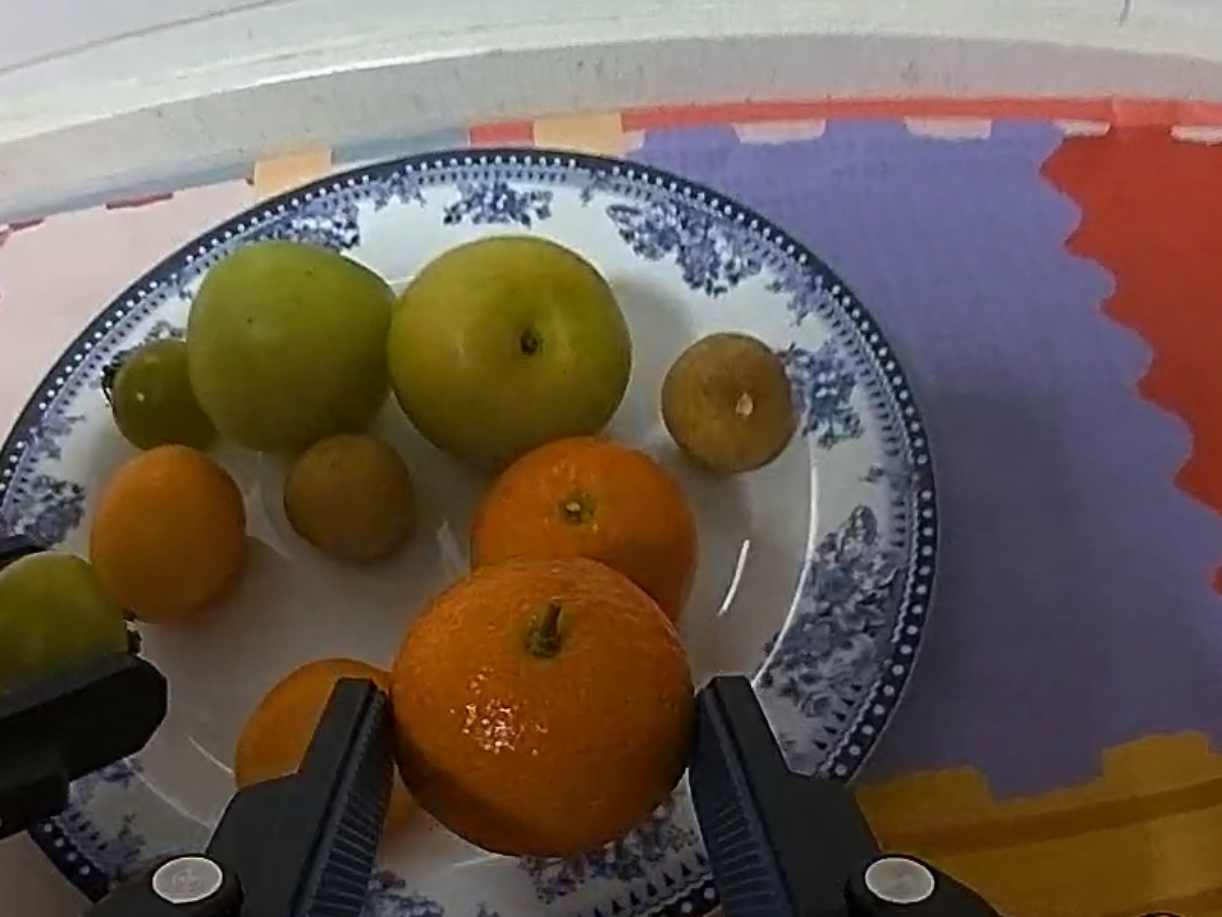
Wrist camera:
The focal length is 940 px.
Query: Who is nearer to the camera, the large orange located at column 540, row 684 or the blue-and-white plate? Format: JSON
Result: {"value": "large orange"}
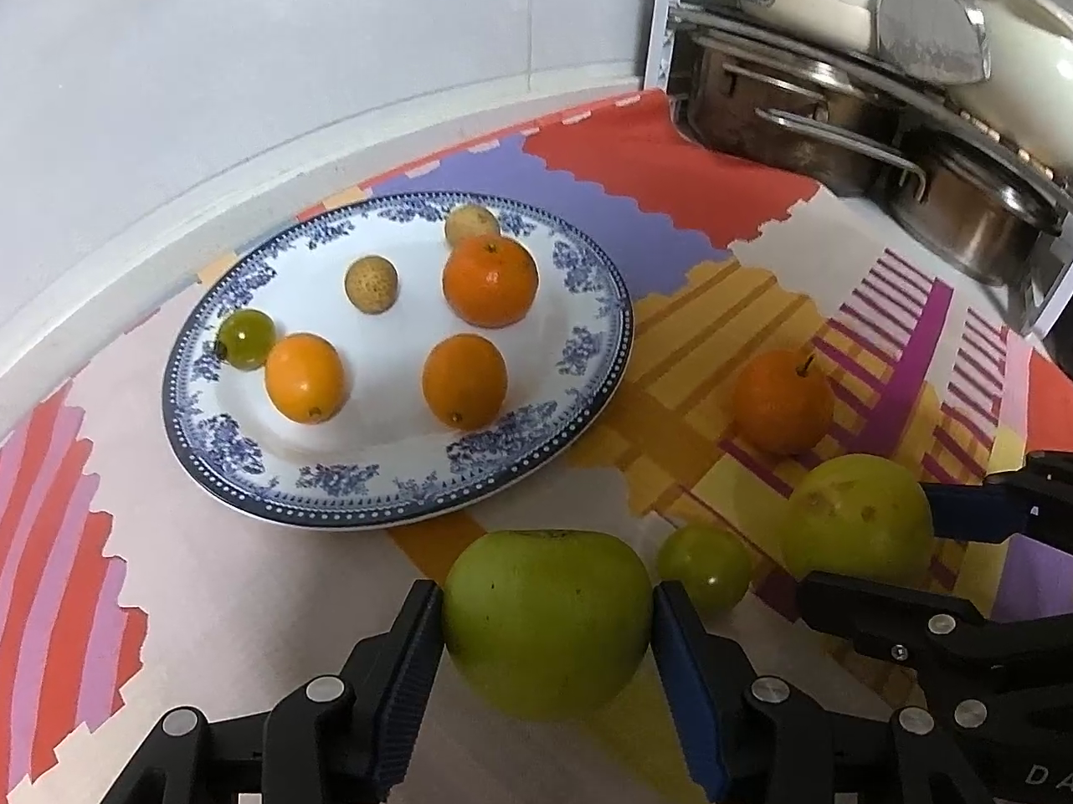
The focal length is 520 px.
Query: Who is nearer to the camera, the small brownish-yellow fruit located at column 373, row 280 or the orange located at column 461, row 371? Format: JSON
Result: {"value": "orange"}
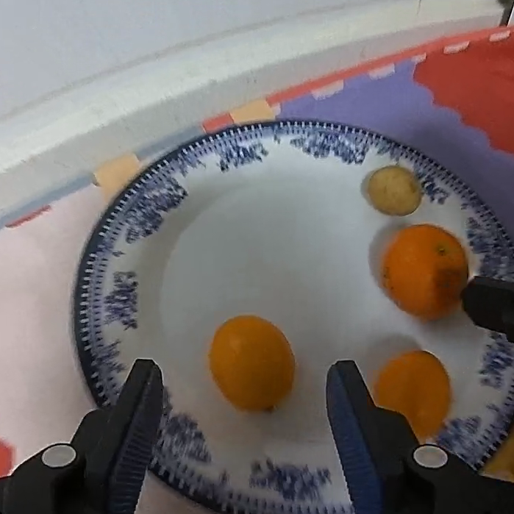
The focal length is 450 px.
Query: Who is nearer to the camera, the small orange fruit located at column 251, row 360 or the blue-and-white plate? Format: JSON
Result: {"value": "small orange fruit"}
